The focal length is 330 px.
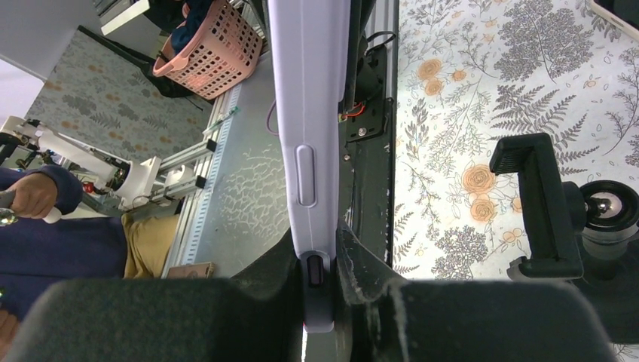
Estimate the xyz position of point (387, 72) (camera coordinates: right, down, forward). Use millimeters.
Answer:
(116, -200, 578)

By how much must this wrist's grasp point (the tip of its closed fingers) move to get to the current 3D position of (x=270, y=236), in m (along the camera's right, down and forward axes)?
(-0.093, 0.075, 0.441)

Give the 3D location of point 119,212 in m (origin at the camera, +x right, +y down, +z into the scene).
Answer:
(-0.666, 0.090, 1.059)

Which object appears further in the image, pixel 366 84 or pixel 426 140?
pixel 366 84

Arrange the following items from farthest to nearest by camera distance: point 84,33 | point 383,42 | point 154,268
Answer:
point 84,33, point 154,268, point 383,42

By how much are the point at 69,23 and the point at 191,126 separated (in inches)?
33.59

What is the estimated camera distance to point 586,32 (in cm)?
39.4

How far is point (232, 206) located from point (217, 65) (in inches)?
15.87

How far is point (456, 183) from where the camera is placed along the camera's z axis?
419mm

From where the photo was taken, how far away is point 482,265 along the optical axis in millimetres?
363

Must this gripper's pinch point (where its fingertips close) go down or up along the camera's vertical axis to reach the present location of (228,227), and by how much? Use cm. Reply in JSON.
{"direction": "down", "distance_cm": 7.1}

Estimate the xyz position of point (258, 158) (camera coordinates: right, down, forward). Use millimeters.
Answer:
(-140, -57, 714)

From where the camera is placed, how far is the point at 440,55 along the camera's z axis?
1.709 ft

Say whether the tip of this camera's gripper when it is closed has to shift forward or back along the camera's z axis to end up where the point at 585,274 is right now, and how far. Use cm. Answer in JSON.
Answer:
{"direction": "forward", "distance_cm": 14.0}

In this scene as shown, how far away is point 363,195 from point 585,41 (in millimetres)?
338

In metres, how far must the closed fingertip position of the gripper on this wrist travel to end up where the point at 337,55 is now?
0.099

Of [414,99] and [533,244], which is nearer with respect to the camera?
[533,244]

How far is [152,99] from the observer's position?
82.95 inches

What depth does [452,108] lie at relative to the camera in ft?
1.535

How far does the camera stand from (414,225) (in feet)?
1.415

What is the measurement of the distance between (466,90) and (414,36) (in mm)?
174

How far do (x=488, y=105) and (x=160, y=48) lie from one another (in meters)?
2.321

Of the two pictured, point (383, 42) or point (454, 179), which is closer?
point (454, 179)

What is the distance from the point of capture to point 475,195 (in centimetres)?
39.9

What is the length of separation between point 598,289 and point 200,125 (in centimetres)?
239.5

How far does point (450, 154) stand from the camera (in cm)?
44.1

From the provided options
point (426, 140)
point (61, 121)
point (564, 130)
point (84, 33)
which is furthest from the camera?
point (84, 33)
